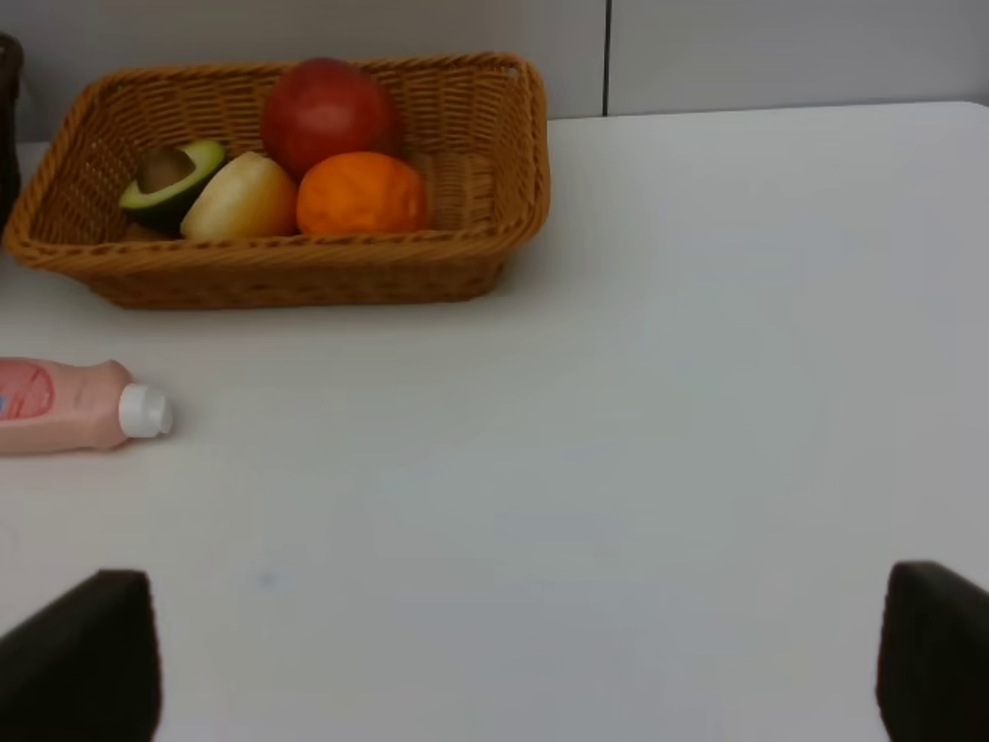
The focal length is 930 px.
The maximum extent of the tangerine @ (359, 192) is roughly 0.070 m.
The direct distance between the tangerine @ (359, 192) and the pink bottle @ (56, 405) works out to 0.185 m.
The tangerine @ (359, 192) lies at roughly 0.499 m from the camera.
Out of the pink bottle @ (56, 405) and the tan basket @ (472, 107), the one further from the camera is the tan basket.
